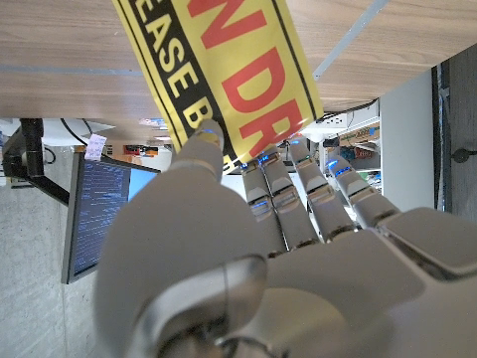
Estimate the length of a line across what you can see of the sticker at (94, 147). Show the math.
Actual size: about 7.7 cm
Edges: (91, 159), (99, 135)
Size in the image = sqrt((99 - 91)^2 + (159 - 135)^2) = 25 px
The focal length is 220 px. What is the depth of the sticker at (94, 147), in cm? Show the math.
Depth = focal length * actual size / size in the image = 220 * 7.7 / 25 = 67.8 cm
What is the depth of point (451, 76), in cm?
163.9
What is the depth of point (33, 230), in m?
1.249
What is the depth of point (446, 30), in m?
0.318
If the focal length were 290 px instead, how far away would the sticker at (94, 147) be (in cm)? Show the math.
Depth = focal length * actual size / size in the image = 290 * 7.7 / 25 = 89.3 cm
